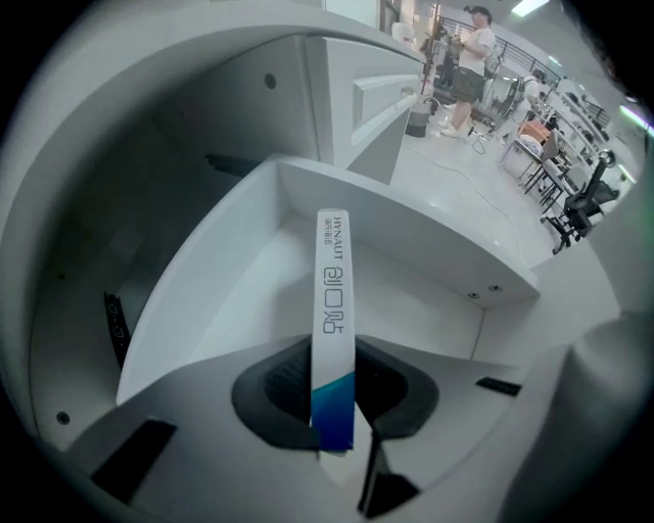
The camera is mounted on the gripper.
Tell me how far into the scene the open white drawer near (195, 297) sits, measured from the camera. Answer in centimetres. Answer in JSON. -> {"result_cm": 11.8}
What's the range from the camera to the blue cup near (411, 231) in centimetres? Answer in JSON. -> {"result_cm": null}
